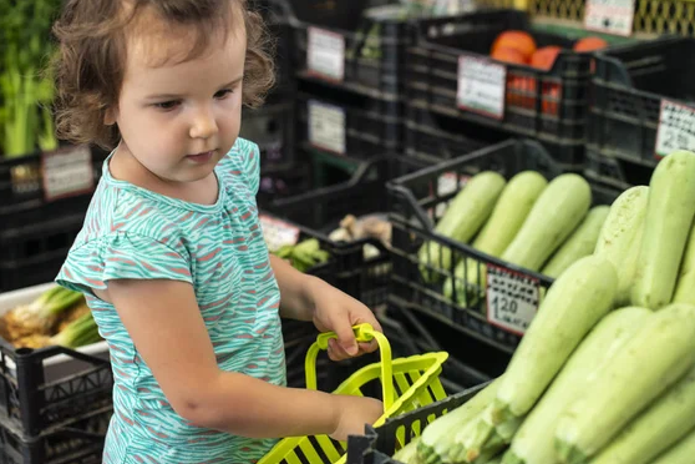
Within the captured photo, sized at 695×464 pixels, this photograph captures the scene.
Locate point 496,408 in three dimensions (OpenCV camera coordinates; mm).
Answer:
(179, 212, 1182)

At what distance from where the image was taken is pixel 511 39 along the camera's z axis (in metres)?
2.96

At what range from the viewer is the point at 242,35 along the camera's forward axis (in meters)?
1.36

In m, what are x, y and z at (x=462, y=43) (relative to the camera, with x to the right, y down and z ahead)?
(0.36, -0.59, 3.07)

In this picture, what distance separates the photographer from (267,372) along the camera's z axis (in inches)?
61.3

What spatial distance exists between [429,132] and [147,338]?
1.75 m

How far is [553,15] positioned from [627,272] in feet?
6.50

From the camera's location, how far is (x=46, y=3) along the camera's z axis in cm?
368

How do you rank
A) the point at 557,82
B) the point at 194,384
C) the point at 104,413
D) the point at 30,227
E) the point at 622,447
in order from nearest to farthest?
1. the point at 622,447
2. the point at 194,384
3. the point at 104,413
4. the point at 557,82
5. the point at 30,227

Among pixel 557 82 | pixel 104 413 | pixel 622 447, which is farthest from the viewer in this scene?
pixel 557 82

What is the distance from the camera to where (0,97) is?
3.60m

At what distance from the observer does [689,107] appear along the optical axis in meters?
2.19

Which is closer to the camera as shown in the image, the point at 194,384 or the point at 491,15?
the point at 194,384

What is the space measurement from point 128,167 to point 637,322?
741mm

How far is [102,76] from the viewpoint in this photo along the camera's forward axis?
134cm

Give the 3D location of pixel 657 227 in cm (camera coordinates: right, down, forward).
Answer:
(43, -1, 137)

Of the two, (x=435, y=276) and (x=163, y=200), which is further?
(x=435, y=276)

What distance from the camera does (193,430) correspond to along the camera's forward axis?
4.96 ft

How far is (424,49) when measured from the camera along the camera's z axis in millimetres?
2882

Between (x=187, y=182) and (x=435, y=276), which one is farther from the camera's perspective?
(x=435, y=276)

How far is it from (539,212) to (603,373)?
1144mm

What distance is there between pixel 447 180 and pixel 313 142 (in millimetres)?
1082

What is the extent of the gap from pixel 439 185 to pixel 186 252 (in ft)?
4.16
